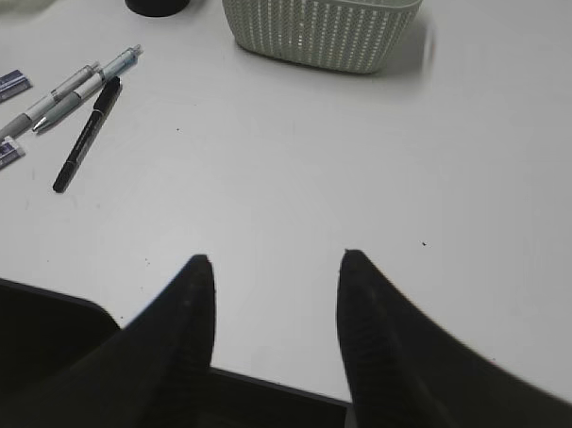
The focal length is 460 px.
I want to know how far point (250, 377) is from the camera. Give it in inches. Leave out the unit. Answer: 12.6
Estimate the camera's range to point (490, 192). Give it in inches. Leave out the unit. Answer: 16.2
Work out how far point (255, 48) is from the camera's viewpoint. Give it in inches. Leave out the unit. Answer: 19.1
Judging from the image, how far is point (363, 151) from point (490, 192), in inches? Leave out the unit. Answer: 4.6
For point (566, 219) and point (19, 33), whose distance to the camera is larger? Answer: point (19, 33)
